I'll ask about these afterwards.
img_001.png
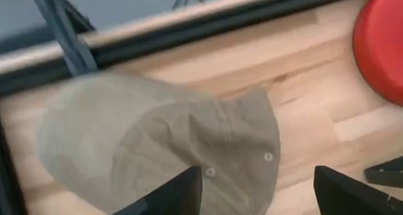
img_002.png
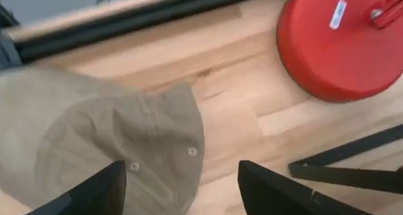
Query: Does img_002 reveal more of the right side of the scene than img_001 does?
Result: yes
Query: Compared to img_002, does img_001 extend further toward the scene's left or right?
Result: left
